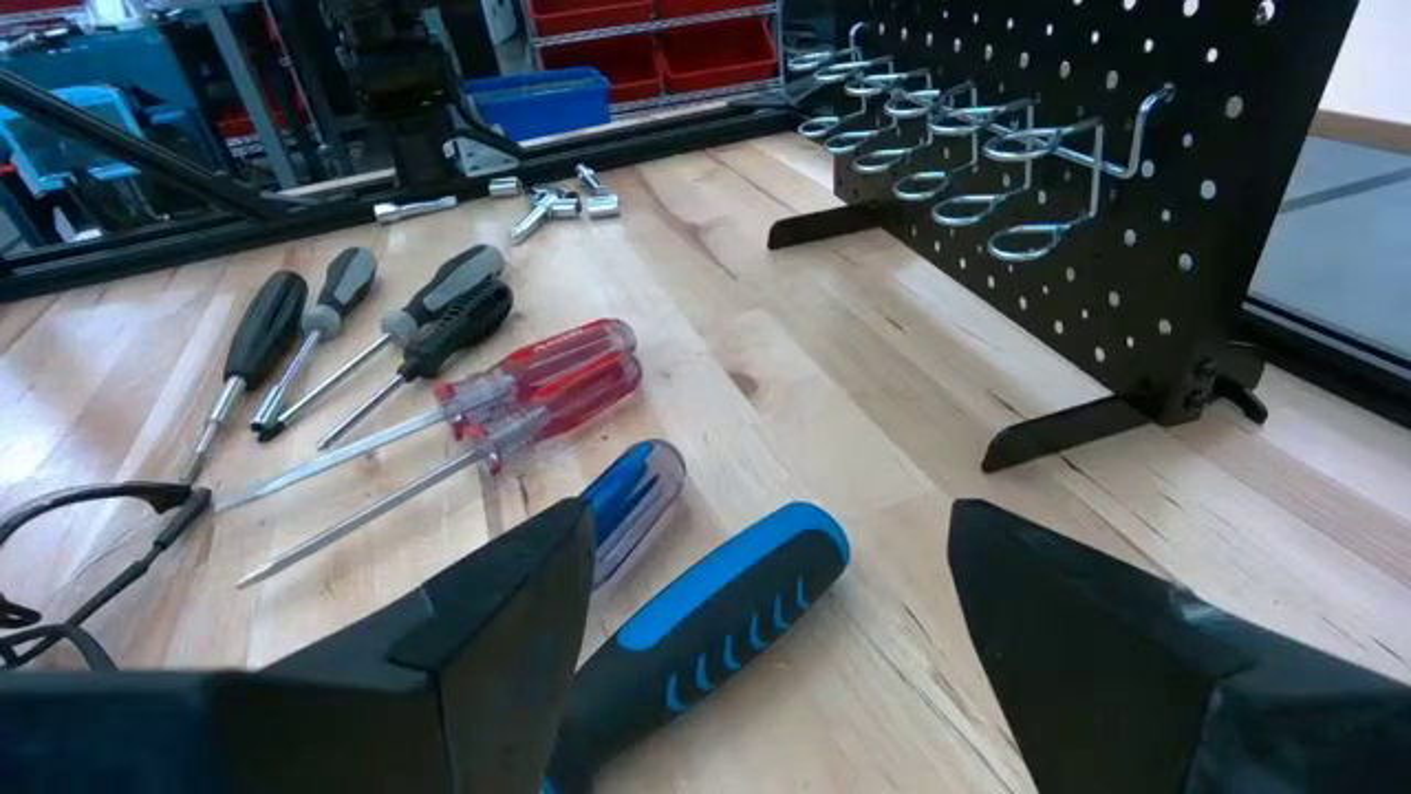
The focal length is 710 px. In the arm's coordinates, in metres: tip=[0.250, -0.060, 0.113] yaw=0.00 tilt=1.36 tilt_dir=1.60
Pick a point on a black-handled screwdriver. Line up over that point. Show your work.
Black-handled screwdriver: at (267, 329)
Where the gripper would land: below the image
Offset right in the image ≈ -0.297 m
Offset up in the image ≈ 0.308 m
Image right, in the arm's axes = (cos(yaw), sin(yaw)) = (cos(0.00), sin(0.00)) = (1.000, 0.000)
Image up, in the arm's axes = (-sin(yaw), cos(yaw)) = (0.000, 1.000)
Move = offset right × image right + offset up × image up = -0.297 × (1.000, 0.000) + 0.308 × (0.000, 1.000) = (-0.297, 0.308) m
Target = tip + move = (0.250, -0.060) + (-0.297, 0.308) = (-0.047, 0.248) m
Length of the move = √((-0.297)² + 0.308²) = 0.428 m
Lined up before the move (within 0.02 m)? 0.428 ≥ 0.02, so no
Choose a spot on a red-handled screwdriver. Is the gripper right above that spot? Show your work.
Red-handled screwdriver: at (576, 398)
Where the gripper would land: below the image
Offset right in the image ≈ -0.088 m
Offset up in the image ≈ 0.204 m
Image right, in the arm's axes = (cos(yaw), sin(yaw)) = (cos(0.00), sin(0.00)) = (1.000, 0.000)
Image up, in the arm's axes = (-sin(yaw), cos(yaw)) = (0.000, 1.000)
Move = offset right × image right + offset up × image up = -0.088 × (1.000, 0.000) + 0.204 × (0.000, 1.000) = (-0.088, 0.204) m
Target = tip + move = (0.250, -0.060) + (-0.088, 0.204) = (0.162, 0.144) m
Length of the move = √((-0.088)² + 0.204²) = 0.222 m
Lined up (within 0.02 m)? 0.222 ≥ 0.02, so no
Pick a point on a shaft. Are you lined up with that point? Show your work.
Shaft: at (325, 539)
Where the gripper would land: below the image
Offset right in the image ≈ -0.187 m
Offset up in the image ≈ 0.133 m
Image right, in the arm's axes = (cos(yaw), sin(yaw)) = (cos(0.00), sin(0.00)) = (1.000, 0.000)
Image up, in the arm's axes = (-sin(yaw), cos(yaw)) = (0.000, 1.000)
Move = offset right × image right + offset up × image up = -0.187 × (1.000, 0.000) + 0.133 × (0.000, 1.000) = (-0.187, 0.133) m
Target = tip + move = (0.250, -0.060) + (-0.187, 0.133) = (0.063, 0.073) m
Length of the move = √((-0.187)² + 0.133²) = 0.229 m
Lined up (within 0.02 m)? 0.229 ≥ 0.02, so no
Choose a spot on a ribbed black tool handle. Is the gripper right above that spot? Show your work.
Ribbed black tool handle: at (477, 312)
Where the gripper would land: below the image
Offset right in the image ≈ -0.163 m
Offset up in the image ≈ 0.304 m
Image right, in the arm's axes = (cos(yaw), sin(yaw)) = (cos(0.00), sin(0.00)) = (1.000, 0.000)
Image up, in the arm's axes = (-sin(yaw), cos(yaw)) = (0.000, 1.000)
Move = offset right × image right + offset up × image up = -0.163 × (1.000, 0.000) + 0.304 × (0.000, 1.000) = (-0.163, 0.304) m
Target = tip + move = (0.250, -0.060) + (-0.163, 0.304) = (0.087, 0.244) m
Length of the move = √((-0.163)² + 0.304²) = 0.345 m
Lined up (within 0.02 m)? 0.345 ≥ 0.02, so no
